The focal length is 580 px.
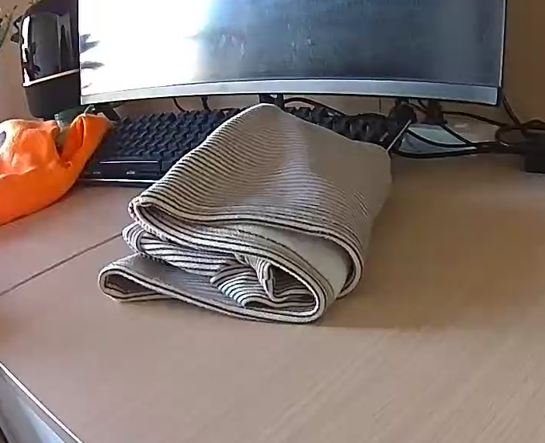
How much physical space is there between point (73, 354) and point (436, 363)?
0.702 feet

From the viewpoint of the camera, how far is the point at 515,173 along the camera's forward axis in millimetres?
533

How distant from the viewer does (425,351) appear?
279 mm

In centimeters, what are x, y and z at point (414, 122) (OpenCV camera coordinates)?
(15.9, -11.7, 65.1)

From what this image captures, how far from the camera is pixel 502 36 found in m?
0.415

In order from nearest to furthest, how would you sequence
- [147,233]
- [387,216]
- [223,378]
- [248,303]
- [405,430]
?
[405,430] < [223,378] < [248,303] < [147,233] < [387,216]

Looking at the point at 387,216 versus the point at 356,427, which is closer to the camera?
the point at 356,427

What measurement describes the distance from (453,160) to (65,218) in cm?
41.8

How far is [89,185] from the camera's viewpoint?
2.391 feet

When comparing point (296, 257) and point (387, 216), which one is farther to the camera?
point (387, 216)

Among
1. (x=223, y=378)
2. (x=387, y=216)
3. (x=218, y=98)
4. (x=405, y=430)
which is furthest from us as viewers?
(x=218, y=98)

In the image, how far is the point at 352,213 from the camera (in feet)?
1.172

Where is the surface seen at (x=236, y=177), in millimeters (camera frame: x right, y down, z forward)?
(-24, -29, 383)

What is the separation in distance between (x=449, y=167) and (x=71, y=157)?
469mm

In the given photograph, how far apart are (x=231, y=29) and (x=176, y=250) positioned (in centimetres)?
35.1

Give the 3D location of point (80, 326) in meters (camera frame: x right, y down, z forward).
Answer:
(-0.129, 0.063, 0.365)

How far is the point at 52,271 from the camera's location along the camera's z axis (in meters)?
0.468

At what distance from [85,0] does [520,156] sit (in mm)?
692

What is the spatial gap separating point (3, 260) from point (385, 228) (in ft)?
1.186

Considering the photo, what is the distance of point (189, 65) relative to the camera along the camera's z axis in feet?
2.307

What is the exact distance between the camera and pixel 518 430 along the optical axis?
211 millimetres

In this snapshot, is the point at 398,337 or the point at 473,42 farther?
the point at 473,42

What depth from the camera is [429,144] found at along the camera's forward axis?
1.991 feet
